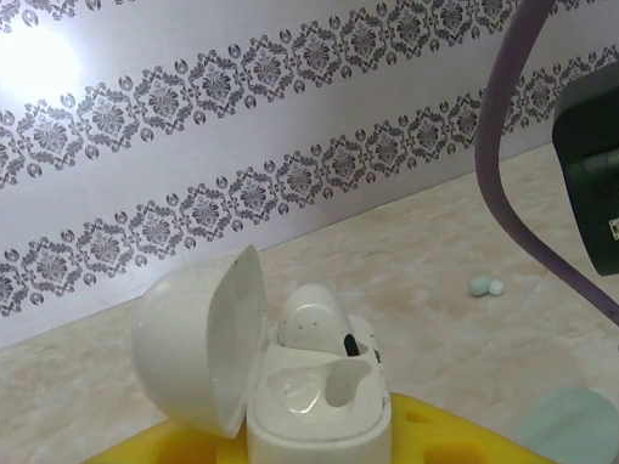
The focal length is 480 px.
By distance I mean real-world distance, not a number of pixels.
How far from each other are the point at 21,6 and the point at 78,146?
0.137 m

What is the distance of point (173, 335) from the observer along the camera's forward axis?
6.4cm

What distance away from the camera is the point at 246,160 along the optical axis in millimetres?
566

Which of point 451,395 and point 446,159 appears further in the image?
point 446,159

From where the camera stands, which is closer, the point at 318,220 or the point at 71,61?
the point at 71,61

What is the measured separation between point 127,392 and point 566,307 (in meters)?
0.362

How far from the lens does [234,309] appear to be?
76mm

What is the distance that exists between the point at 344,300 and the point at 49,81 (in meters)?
0.367

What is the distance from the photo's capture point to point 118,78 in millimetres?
503

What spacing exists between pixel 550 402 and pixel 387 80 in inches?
16.97

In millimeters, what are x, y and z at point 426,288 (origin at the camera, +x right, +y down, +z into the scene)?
(106, 51, 429)

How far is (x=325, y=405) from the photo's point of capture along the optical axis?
0.066 meters

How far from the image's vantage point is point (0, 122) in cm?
48.4

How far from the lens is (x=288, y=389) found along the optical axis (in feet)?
0.228

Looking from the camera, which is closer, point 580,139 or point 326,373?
point 326,373

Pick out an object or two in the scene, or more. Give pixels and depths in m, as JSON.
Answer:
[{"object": "white charging case", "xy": [316, 436], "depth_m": 0.058}, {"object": "mint case", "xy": [569, 430], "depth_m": 0.235}]

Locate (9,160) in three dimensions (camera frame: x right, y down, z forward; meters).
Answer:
(-0.309, -0.073, 0.496)

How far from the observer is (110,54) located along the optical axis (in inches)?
19.46
